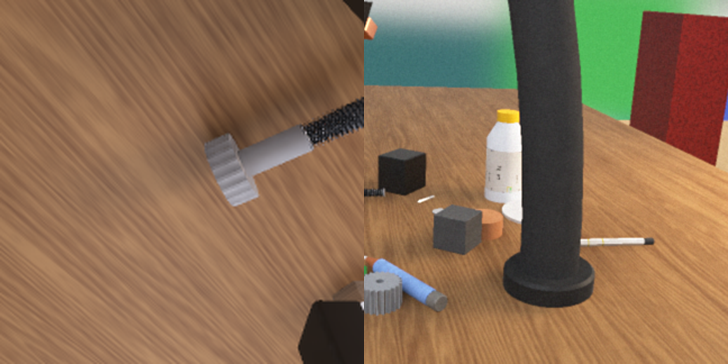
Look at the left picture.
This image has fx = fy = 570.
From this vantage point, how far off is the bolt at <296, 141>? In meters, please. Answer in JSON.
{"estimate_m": 0.232}
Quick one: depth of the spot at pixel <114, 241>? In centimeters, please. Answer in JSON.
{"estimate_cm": 28.3}
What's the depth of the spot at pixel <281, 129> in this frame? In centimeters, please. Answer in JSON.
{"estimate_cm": 25.1}
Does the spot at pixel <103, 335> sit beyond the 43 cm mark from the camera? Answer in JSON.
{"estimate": false}
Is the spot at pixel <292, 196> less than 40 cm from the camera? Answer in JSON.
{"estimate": true}
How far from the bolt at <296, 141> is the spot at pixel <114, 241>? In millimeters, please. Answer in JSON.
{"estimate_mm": 104}
